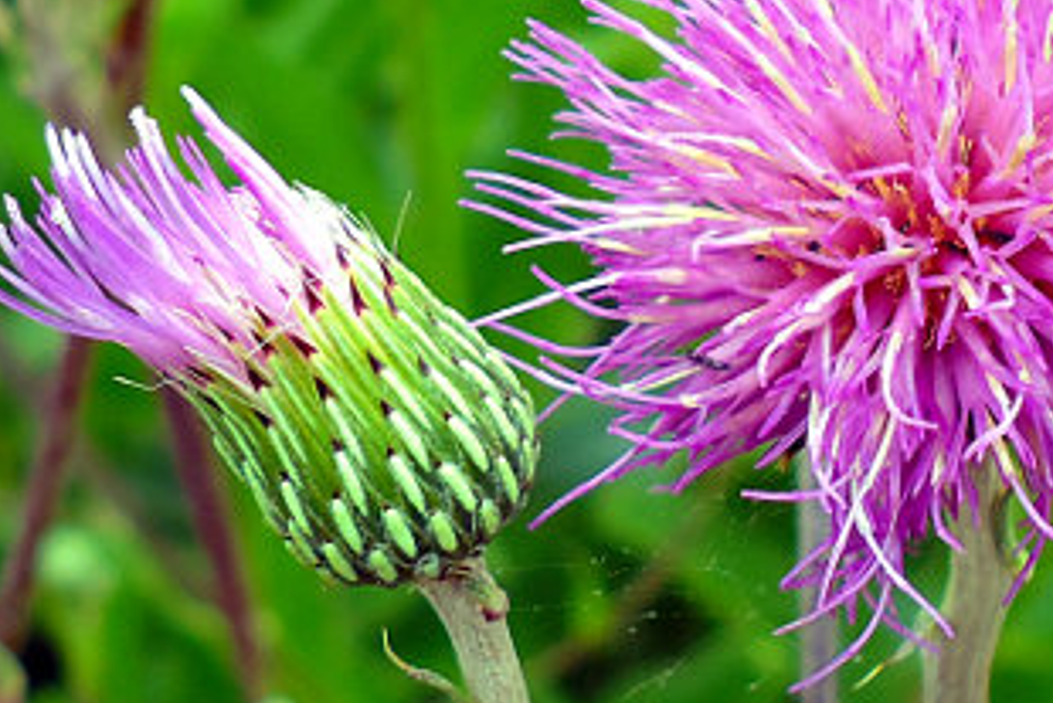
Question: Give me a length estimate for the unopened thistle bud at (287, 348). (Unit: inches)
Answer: 1.1 in

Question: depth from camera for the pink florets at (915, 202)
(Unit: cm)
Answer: 17.7 cm

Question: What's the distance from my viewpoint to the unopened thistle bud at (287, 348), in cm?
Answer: 16.7 cm

